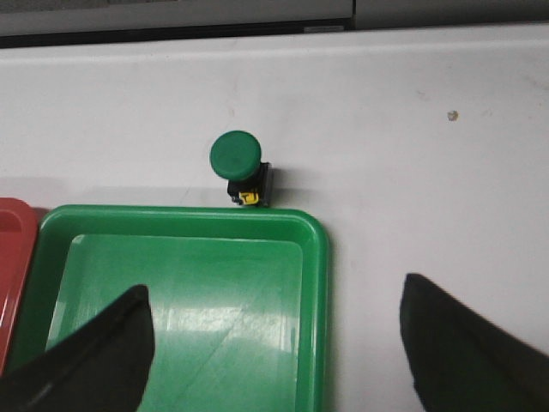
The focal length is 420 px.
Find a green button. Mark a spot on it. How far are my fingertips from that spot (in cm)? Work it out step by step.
Where the fingertips would meet: at (282, 312), depth: about 11.7 cm
Green button: at (235, 154), depth: about 30.4 cm
Ahead = object depth - fingertip depth = 30.4 - 11.7 = 18.7 cm
Right of the fingertips: about -2.9 cm
Down from the fingertips: about -6.2 cm
Distance = sqrt(ahead^2 + right^2 + down^2) = sqrt(18.7^2 + (-2.9)^2 + (-6.2)^2) = 19.9 cm
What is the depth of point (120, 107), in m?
0.430
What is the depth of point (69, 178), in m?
0.411
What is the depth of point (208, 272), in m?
0.356
